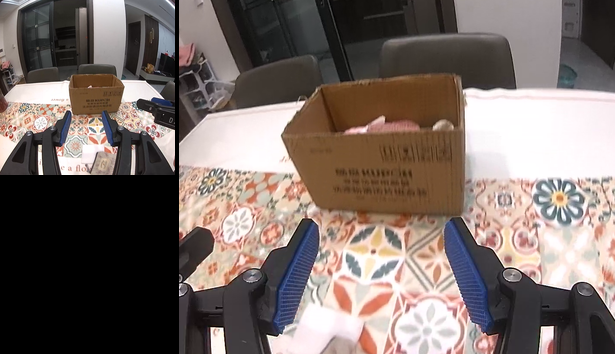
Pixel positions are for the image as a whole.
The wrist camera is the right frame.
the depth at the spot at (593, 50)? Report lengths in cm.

about 227.4cm

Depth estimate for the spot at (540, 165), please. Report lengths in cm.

about 41.0cm

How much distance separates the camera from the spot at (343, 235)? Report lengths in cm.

about 38.7cm

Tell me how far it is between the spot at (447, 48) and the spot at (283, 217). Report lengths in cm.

about 57.2cm

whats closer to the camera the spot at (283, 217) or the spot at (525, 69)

the spot at (283, 217)

